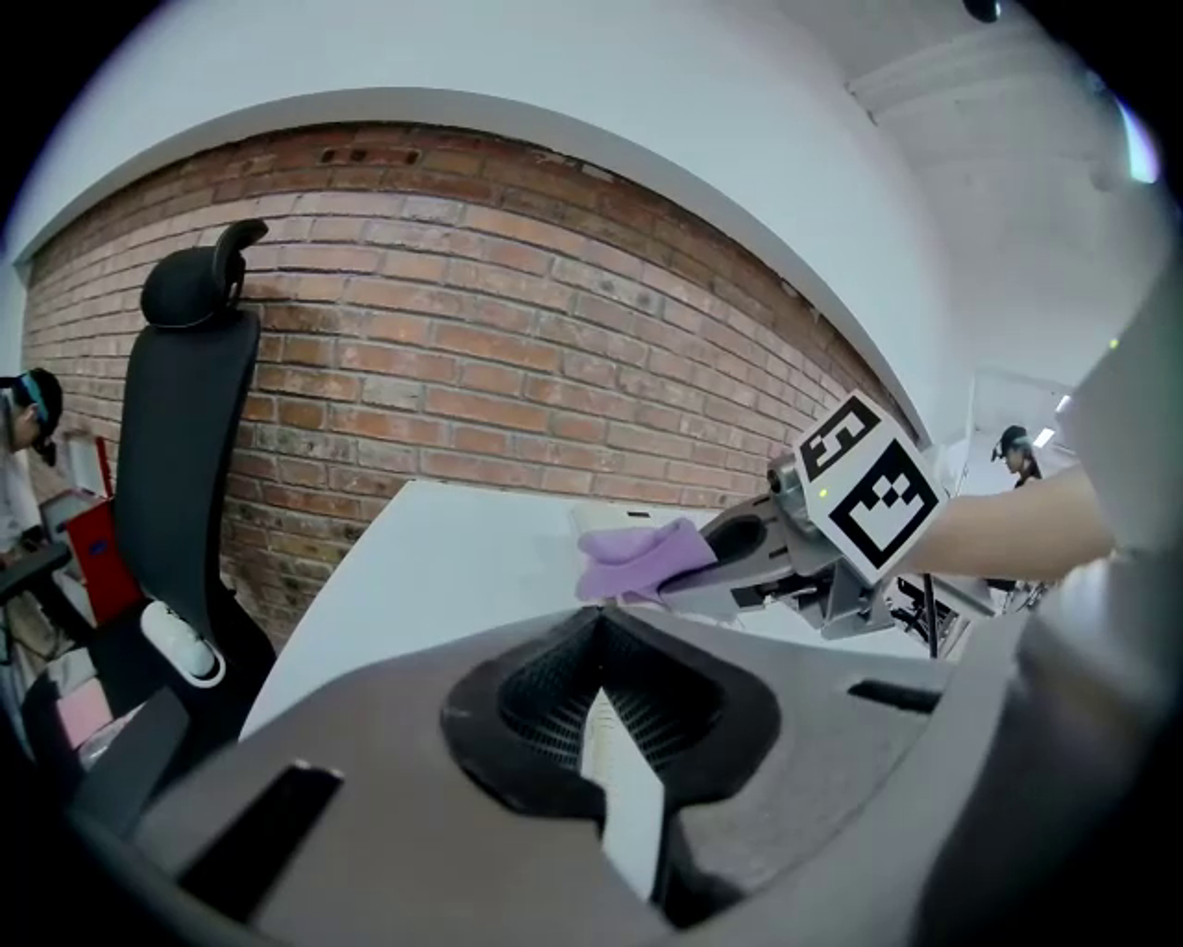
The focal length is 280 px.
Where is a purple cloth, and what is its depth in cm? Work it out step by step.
Position in the image: (631, 563)
Opposite edges: (585, 572), (715, 553)
Span in the image = √((715 - 585)² + (572 - 553)²) = 131 px
Real span ≈ 10.3 cm
Distance from the camera = focal length × real span / span in the image = 280 × 10.3 / 131 = 22.0 cm
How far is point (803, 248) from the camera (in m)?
0.459
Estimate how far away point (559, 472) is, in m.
0.584
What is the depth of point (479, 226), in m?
0.391
